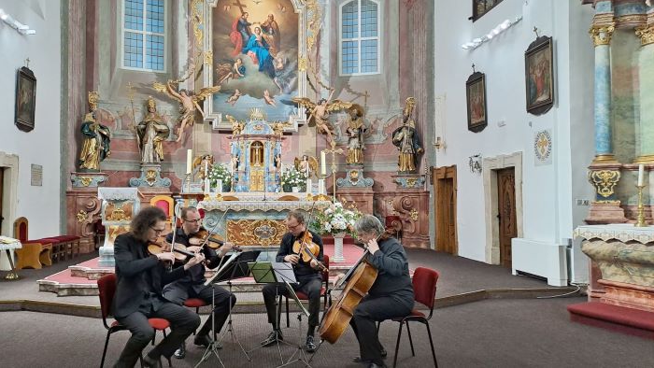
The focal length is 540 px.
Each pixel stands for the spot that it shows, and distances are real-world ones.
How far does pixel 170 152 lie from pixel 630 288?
40.6 ft

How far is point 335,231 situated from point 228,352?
4133 mm

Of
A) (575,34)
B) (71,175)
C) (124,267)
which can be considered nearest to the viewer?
(124,267)

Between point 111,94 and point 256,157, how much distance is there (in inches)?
265

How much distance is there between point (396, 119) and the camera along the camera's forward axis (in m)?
15.8

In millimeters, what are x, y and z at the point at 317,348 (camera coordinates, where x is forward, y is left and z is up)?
(5263, 96, -1620)

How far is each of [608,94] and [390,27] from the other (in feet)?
30.0

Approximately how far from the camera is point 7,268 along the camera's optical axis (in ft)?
34.6

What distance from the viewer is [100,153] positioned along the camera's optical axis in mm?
14148

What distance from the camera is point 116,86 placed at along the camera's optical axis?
49.9 ft

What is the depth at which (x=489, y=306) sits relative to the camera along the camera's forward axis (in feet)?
25.3

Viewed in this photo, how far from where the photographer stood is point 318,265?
5454 mm

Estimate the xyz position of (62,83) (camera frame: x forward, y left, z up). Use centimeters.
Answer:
(1340, 663, 251)

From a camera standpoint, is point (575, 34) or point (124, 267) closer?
point (124, 267)

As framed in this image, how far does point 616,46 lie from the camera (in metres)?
8.24

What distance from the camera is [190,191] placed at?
14391mm

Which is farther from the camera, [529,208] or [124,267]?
[529,208]

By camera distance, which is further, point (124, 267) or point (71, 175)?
point (71, 175)

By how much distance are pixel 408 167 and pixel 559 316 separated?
8.15 m

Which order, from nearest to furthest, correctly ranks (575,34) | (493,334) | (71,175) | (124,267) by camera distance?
(124,267) < (493,334) < (575,34) < (71,175)

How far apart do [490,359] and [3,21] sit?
10.8 meters

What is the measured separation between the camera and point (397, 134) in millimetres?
14952

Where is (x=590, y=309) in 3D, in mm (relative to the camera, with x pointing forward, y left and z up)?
(6615, -3248, -1552)
